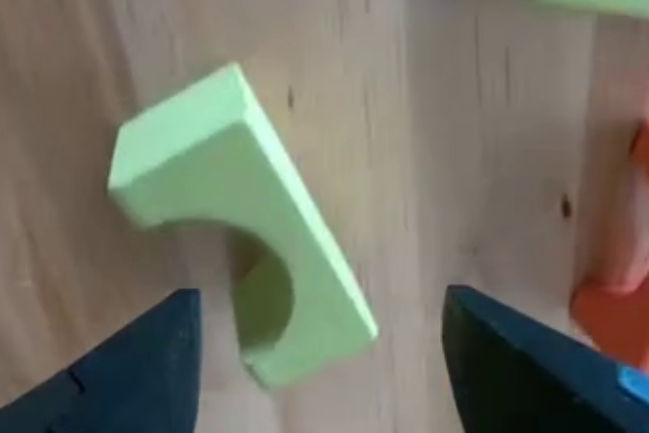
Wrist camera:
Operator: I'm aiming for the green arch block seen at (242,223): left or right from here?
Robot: Left
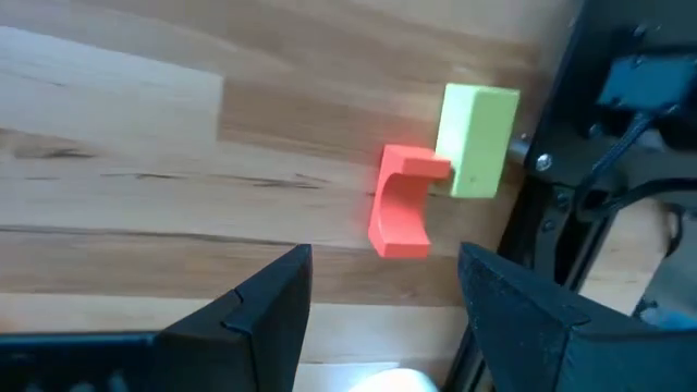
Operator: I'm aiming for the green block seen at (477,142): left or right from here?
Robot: Right
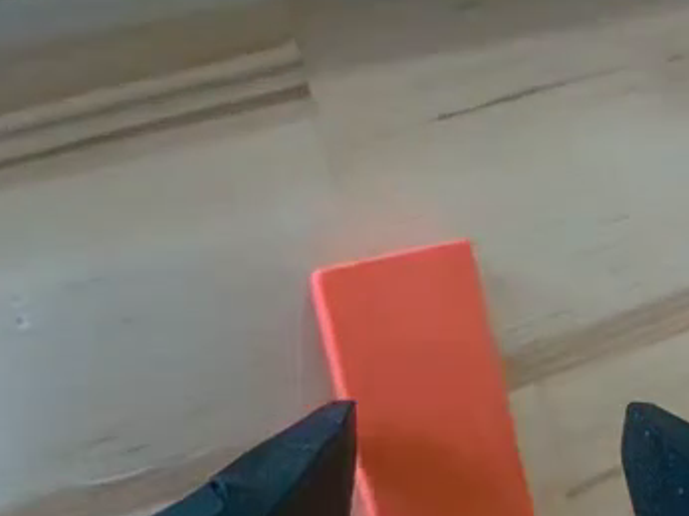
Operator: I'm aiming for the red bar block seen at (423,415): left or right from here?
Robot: Left
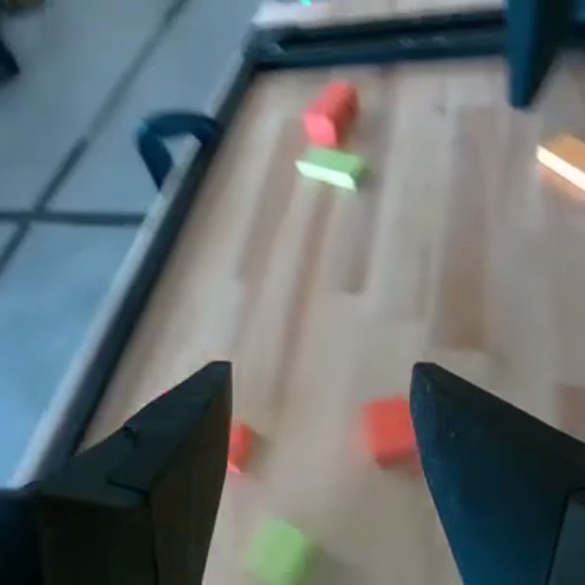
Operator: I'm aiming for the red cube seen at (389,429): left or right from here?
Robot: Right
